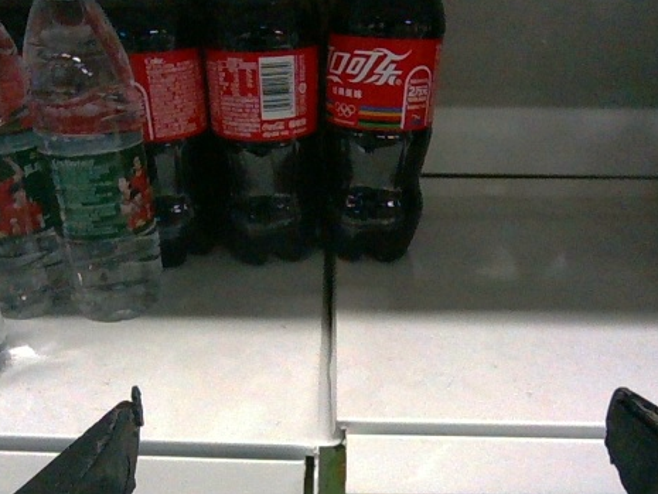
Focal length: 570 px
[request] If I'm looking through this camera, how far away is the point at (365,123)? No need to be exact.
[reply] 0.39 m
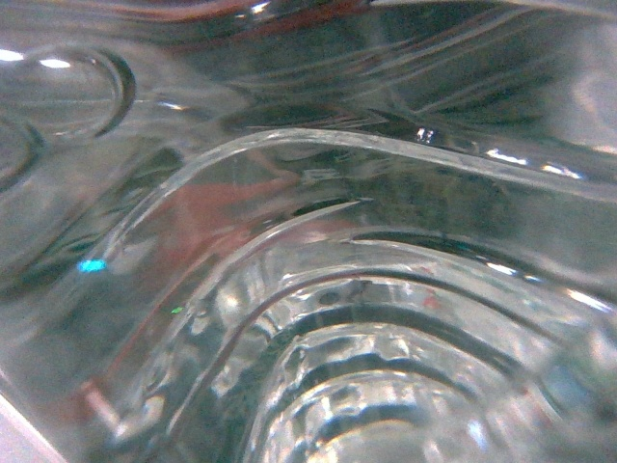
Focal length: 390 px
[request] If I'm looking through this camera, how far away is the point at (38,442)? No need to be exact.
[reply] 0.16 m
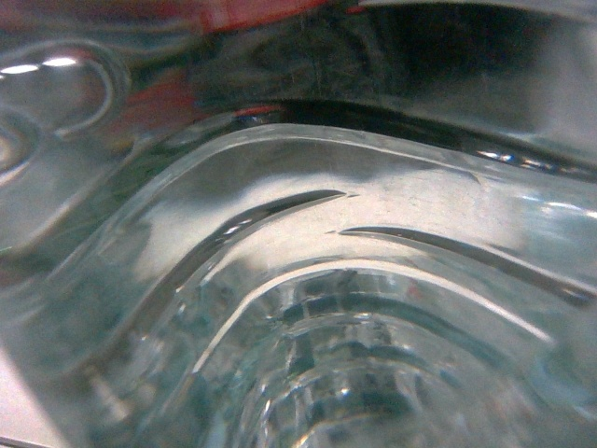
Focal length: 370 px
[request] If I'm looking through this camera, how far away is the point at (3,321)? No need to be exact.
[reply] 0.17 m
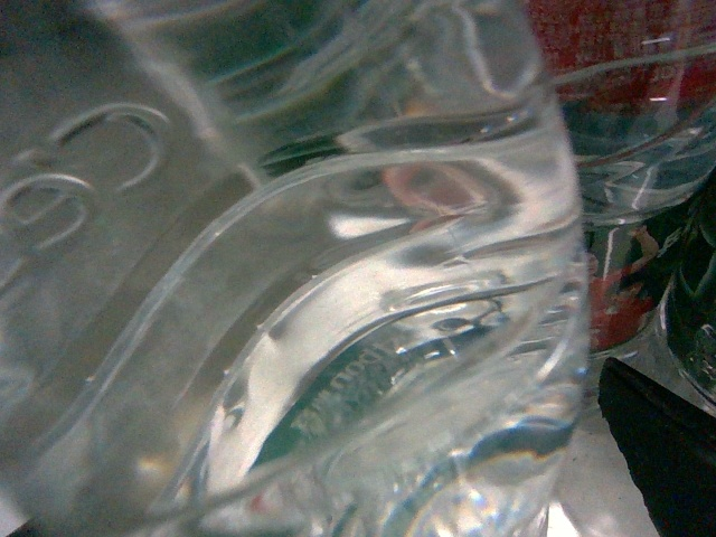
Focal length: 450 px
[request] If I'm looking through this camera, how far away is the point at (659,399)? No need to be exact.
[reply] 0.08 m
